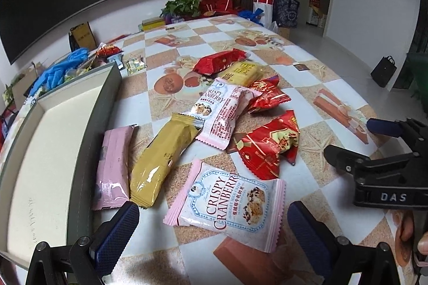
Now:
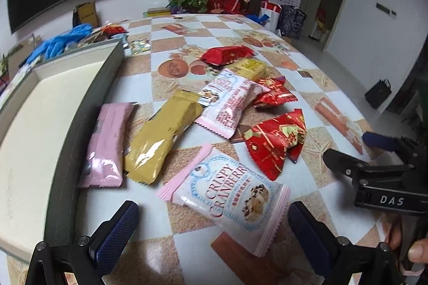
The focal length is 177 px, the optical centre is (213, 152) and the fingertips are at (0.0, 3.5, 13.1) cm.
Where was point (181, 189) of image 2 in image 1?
[184, 212]
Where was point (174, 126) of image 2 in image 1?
[170, 151]
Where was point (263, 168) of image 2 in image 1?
[259, 175]
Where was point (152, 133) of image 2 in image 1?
[149, 160]
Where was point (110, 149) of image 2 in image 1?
[116, 173]
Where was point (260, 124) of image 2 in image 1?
[251, 133]
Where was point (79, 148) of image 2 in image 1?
[89, 175]
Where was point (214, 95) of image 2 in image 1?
[206, 108]
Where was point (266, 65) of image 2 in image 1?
[258, 65]
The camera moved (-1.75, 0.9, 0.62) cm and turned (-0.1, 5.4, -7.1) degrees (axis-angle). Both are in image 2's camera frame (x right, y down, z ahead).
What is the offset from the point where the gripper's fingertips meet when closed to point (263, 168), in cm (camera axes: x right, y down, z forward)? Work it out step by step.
Match in image 1: (259, 175)
Lens distortion: small
With the camera's turn undone = (259, 175) rotated by (0.1, -5.4, 7.1) degrees = (239, 179)
Shift in x = 239 − 263 = -24 px
Pixels from centre = 239 − 213 = 26 px
Depth = (focal length × move right − pixels from centre × move ahead) ÷ shift = (177 × (-1.75) − 26 × 0.62) ÷ (-24) = (-309.75 − 16.12) ÷ (-24) = -325.87 ÷ (-24) = 13.6 cm
Right of the camera ≈ 4.0 cm
Down from the camera ≈ 1.3 cm
From the fingertips = (right, down, depth) − fingertips = (4.0, 1.3, 13.6) − (0.0, 3.5, 13.1) = (4.0, -2.2, 0.5) cm
Between the fingers? no
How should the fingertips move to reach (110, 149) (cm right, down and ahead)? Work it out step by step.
Match in image 1: (116, 173)
Lens distortion: noticeable, but triangulation still works here
With the camera's turn undone = (116, 173) rotated by (0.1, -5.4, 7.1) degrees = (91, 160)
Shift in x = 91 − 110 = -19 px
Pixels from centre = 91 − 213 = -122 px
Depth = (focal length × move right − pixels from centre × move ahead) ÷ shift = (177 × (-1.75) − (-122) × 0.62) ÷ (-19) = (-309.75 − (-75.64)) ÷ (-19) = -234.11 ÷ (-19) = 12.3 cm
Right of the camera ≈ -8.1 cm
Down from the camera ≈ -0.3 cm
From the fingertips = (right, down, depth) − fingertips = (-8.1, -0.3, 12.3) − (0.0, 3.5, 13.1) = (-8.1, -3.8, -0.8) cm
Between the fingers? no
